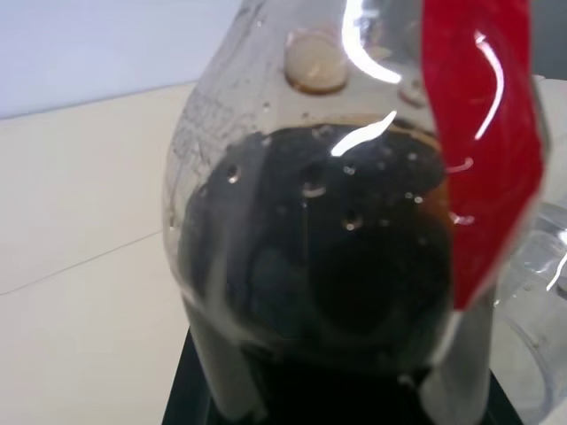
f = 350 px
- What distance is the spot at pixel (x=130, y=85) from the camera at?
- approx. 0.589 m
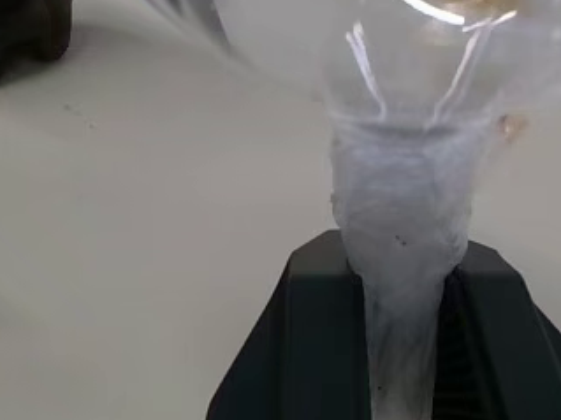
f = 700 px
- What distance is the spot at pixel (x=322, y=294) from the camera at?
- approx. 0.073 m
